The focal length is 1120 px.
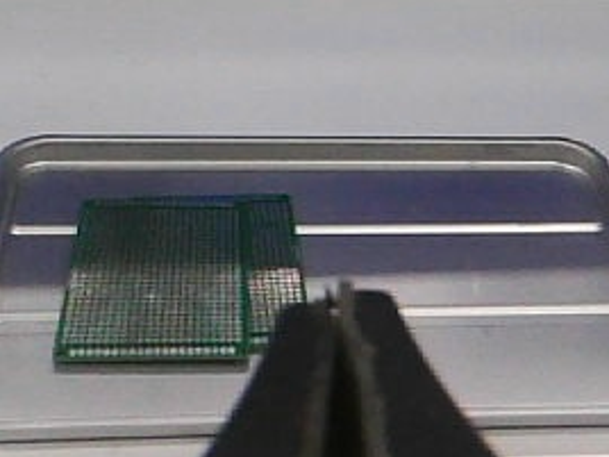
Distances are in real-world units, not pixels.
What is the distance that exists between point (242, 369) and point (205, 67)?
0.189 m

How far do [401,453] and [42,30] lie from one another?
46.6cm

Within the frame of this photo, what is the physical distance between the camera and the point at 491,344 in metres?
0.369

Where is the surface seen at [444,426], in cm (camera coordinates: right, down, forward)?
(1.1, 1.5, 8.9)

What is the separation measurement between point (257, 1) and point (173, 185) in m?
0.164

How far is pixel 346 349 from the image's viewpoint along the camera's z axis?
0.335ft

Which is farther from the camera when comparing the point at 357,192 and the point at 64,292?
the point at 357,192

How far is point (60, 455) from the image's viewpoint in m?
0.326

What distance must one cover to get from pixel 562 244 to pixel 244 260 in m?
0.117

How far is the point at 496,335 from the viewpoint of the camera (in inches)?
14.68

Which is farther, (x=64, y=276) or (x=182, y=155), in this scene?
(x=182, y=155)

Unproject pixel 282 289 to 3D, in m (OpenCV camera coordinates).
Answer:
(-0.007, 0.020, 0.382)

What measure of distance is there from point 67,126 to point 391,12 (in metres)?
0.185

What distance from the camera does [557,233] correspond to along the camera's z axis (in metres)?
0.417

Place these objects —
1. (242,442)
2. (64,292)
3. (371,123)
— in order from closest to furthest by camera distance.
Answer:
1. (242,442)
2. (64,292)
3. (371,123)

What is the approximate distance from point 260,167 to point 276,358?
341mm

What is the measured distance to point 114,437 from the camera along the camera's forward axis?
33.1 cm

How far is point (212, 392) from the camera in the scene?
1.136 ft

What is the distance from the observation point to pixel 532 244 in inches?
16.19

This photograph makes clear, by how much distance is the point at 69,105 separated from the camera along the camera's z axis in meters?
0.470

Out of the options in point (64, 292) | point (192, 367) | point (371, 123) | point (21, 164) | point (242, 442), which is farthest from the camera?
point (371, 123)

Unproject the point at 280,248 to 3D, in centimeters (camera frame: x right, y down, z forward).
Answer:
(-0.8, 0.7, 39.8)
